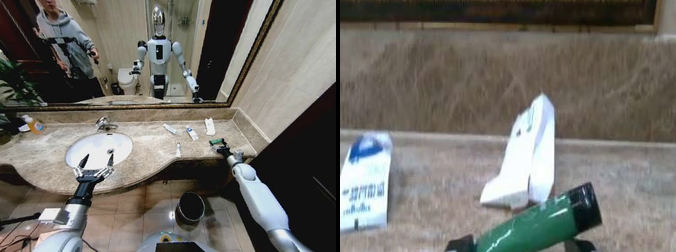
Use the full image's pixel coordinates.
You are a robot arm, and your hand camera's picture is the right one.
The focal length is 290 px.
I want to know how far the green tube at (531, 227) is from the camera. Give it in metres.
The estimated depth of the green tube at (531, 227) from the camera is 0.201 m.

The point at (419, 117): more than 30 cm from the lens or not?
yes

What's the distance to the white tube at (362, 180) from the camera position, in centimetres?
From where the picture was taken, the white tube at (362, 180) is about 27.4 cm away.

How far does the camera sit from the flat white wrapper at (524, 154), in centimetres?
The camera sees the flat white wrapper at (524, 154) at a depth of 31.7 cm.

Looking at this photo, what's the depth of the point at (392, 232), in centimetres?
Measured from the camera, the point at (392, 232) is 23.9 cm away.

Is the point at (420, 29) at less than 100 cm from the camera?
yes

